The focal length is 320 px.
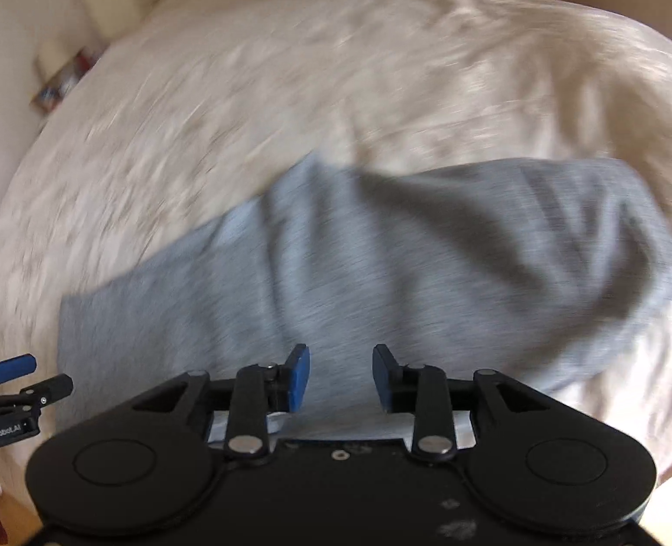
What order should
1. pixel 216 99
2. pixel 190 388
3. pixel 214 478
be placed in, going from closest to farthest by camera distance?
1. pixel 214 478
2. pixel 190 388
3. pixel 216 99

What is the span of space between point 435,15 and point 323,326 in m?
0.605

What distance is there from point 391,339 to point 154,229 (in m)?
0.273

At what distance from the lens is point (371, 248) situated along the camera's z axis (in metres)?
0.251

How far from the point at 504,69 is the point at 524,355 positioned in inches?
14.70

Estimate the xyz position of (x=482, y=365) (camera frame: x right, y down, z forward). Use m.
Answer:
(0.095, 0.059, 0.188)

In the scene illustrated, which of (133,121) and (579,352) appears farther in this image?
(133,121)

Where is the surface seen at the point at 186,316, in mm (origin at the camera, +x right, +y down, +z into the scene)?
(-122, 35, 243)

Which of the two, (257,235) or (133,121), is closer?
(257,235)

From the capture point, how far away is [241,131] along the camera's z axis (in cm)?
35.9

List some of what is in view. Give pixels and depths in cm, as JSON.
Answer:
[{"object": "cream bedspread", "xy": [289, 76], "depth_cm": 40.3}]

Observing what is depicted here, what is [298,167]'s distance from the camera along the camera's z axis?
11.84 inches

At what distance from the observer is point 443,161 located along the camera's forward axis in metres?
0.295

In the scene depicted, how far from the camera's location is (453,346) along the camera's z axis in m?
0.200

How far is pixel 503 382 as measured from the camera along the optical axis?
8.1cm

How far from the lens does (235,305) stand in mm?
238

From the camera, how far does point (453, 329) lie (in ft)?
0.674

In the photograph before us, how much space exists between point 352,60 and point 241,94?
0.167m
